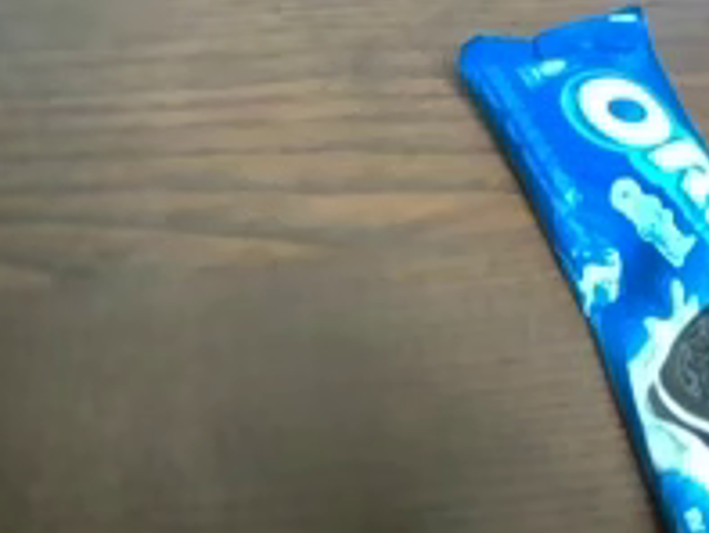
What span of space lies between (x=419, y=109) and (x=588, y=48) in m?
0.056

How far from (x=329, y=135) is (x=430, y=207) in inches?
1.64

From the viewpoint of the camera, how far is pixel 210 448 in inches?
11.68

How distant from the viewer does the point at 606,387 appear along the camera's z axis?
0.996 feet

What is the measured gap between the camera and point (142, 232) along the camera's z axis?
0.337 meters

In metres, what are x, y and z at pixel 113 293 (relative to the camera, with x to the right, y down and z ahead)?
(-0.066, 0.007, 0.325)

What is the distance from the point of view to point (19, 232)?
1.109 feet

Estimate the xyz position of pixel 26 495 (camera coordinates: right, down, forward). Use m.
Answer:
(-0.079, 0.056, 0.290)

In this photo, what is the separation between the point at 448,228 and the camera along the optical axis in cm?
33.6

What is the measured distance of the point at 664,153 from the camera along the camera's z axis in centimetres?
30.9

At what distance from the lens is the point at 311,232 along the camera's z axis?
1.102ft

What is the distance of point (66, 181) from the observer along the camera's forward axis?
349 millimetres

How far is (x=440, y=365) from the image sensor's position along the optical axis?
30.9 cm

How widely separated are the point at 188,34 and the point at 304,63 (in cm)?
4.1

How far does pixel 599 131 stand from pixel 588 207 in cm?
2.2

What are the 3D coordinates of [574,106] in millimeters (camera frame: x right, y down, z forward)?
(62, -45, 323)

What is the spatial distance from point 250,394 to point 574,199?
10.1cm

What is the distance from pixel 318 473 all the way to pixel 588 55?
144 millimetres
